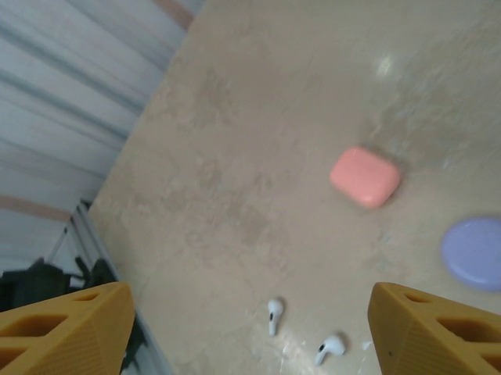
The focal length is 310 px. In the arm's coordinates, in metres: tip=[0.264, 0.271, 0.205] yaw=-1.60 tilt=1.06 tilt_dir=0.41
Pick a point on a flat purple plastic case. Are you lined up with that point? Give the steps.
Flat purple plastic case: pixel (474, 255)
Going straight down, the gripper lands at: (407, 318)
Gap right in the image: about 0.053 m
Gap up in the image: about 0.039 m
Image right, in the arm's axes = (cos(yaw), sin(yaw)) = (cos(-1.60), sin(-1.60)) = (-0.029, -1.000)
Image up, in the arm's axes = (-sin(yaw), cos(yaw)) = (1.000, -0.029)
Move = gap right * image right + gap up * image up = 0.053 * (-0.029, -1.000) + 0.039 * (1.000, -0.029) = (0.037, -0.054) m
Goal = tip + move = (0.264, 0.271) + (0.037, -0.054) = (0.301, 0.217) m
Distance to move = sqrt(0.037^2 + (-0.054)^2) = 0.065 m
Lined up (within 0.02 m)? 0.065 >= 0.02, so no
